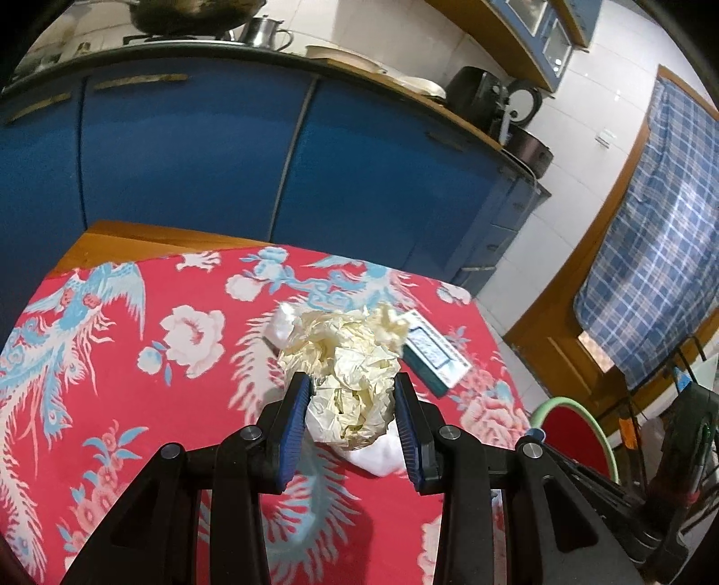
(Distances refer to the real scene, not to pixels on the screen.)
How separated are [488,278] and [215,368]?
1.492 m

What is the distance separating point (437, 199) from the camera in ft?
2.392

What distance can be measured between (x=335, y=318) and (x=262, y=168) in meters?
0.425

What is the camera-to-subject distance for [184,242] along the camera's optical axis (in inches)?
11.02

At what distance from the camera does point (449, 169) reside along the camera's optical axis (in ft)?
2.154

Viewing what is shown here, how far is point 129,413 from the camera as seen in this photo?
0.138 metres

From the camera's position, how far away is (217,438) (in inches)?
6.17

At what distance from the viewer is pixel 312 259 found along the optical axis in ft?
1.089

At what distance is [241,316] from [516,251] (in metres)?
1.439

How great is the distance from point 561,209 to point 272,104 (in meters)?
1.335

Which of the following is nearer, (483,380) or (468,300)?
(483,380)

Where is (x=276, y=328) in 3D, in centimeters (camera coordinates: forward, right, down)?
(21.1, -6.0, 1.6)

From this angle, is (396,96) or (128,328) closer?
(128,328)

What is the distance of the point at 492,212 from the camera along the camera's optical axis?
94.0 cm

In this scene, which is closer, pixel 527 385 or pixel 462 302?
pixel 462 302

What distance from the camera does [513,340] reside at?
4.425ft

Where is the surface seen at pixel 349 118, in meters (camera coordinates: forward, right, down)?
(0.432, -0.007, -0.354)

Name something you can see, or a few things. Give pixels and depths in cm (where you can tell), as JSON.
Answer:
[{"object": "cream crumpled paper ball", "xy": [348, 396], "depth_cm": 10.2}, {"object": "plaid curtain", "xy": [651, 269]}, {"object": "red floral tablecloth", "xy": [134, 360], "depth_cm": 16.6}]
